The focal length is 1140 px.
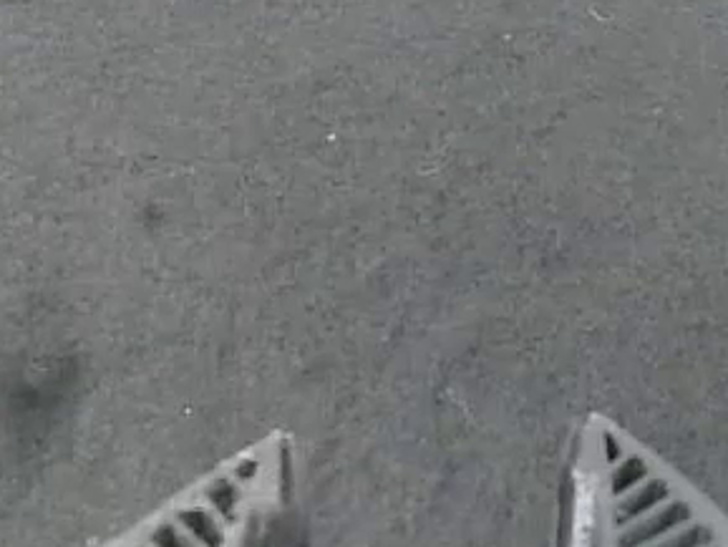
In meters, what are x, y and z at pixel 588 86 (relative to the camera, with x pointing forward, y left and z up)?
(0.246, -0.048, 0.040)

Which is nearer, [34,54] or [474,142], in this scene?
[474,142]

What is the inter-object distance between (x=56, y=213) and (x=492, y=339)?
0.095 metres

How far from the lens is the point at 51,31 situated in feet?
0.890

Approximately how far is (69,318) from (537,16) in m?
0.122

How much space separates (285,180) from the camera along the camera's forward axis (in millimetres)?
240

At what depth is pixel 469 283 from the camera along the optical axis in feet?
0.726

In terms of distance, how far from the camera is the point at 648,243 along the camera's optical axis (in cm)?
22.2

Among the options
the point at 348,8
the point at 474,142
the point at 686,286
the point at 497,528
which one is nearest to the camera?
the point at 497,528

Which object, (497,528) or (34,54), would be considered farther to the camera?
(34,54)

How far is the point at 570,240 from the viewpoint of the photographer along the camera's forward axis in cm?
22.4

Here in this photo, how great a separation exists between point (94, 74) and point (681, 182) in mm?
131

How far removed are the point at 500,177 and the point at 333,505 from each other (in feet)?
0.254

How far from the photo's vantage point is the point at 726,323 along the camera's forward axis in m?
0.210

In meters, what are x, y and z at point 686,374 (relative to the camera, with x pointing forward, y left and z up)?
(0.205, -0.059, -0.018)

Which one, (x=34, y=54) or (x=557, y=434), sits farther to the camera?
(x=34, y=54)

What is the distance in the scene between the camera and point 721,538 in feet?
0.358

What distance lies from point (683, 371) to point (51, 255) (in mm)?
127

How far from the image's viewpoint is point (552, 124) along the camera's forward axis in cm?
24.1

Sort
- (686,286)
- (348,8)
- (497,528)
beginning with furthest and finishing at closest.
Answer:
(348,8) > (686,286) > (497,528)

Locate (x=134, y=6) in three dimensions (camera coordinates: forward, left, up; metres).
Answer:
(0.273, 0.054, 0.062)

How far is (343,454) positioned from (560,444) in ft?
0.127

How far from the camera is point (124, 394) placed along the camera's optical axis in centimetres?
21.6
